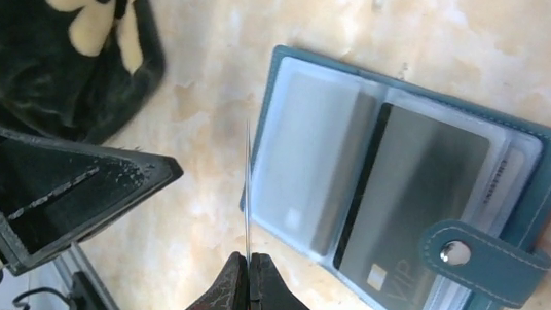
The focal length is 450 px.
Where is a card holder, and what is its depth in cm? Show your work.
Pixel: (310, 169)
Opposite edges: (251, 159), (540, 250)
Size in the image = √((540 − 251)² + (250 − 159)²) = 303 px
Actual size ≈ 15.2 cm
Depth = focal length × actual size / size in the image = 450 × 15.2 / 303 = 22.6 cm
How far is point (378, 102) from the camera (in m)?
0.200
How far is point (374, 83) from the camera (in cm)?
20.3
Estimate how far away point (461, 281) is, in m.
0.157
